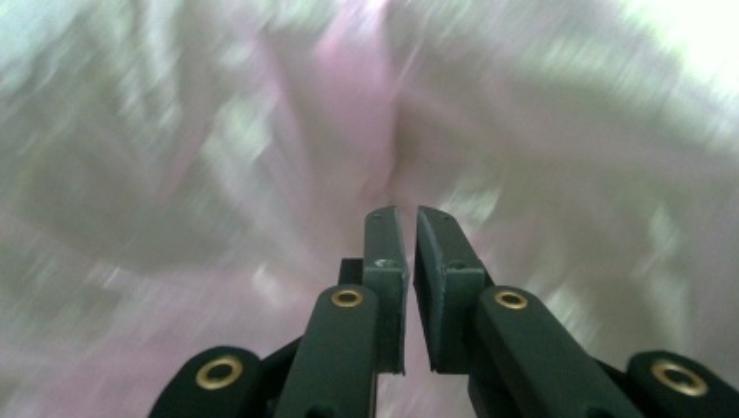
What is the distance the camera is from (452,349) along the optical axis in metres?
0.081

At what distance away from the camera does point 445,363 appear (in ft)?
0.269

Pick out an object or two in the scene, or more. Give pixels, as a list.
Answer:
- blurred pink bag (366, 122)
